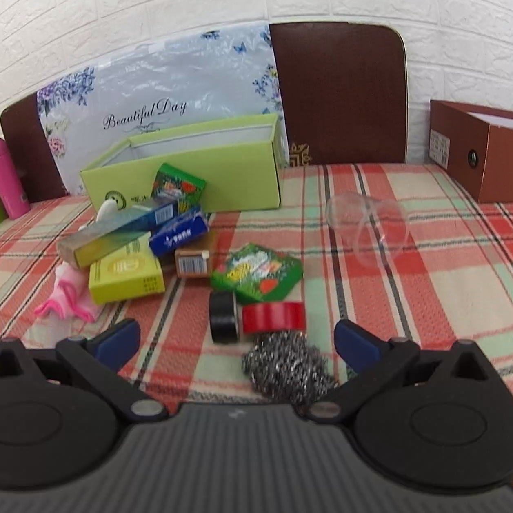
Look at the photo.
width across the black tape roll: 2.0cm.
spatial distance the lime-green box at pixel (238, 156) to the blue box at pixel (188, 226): 12.1cm.
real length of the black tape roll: 4.0cm.
